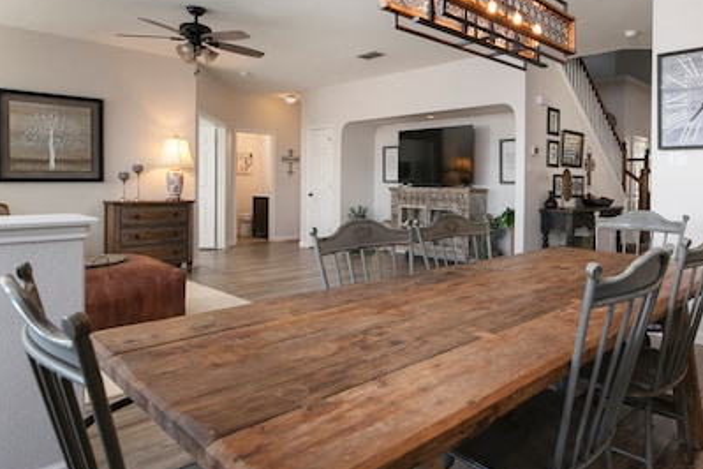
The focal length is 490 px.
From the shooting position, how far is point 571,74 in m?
5.85

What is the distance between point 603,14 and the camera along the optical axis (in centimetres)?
375

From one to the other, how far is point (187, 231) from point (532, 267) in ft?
15.3

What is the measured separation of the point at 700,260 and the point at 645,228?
1.21 m

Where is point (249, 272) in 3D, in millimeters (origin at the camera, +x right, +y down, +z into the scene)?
(-1133, 405, 6100)

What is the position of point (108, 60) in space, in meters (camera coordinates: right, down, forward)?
(-2.57, -1.91, 5.65)

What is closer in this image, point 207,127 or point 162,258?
point 162,258

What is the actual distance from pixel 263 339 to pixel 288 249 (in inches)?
261

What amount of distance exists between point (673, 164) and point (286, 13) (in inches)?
133

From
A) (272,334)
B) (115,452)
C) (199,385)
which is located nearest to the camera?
(115,452)

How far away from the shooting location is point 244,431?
2.85 feet

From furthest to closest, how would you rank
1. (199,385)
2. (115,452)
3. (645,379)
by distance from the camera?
(645,379) > (199,385) > (115,452)

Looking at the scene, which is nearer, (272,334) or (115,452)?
(115,452)

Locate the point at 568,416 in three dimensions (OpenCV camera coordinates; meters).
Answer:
(0.48, 0.40, 1.06)

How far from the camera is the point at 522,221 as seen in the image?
521 centimetres

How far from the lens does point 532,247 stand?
5350mm

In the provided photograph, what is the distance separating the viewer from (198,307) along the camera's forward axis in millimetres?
4515

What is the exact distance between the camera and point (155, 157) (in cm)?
610

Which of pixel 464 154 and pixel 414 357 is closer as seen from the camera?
pixel 414 357

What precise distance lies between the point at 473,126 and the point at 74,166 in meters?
4.74

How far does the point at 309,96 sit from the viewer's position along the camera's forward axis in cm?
800

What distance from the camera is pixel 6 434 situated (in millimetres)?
2014

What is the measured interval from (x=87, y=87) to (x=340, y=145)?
328cm
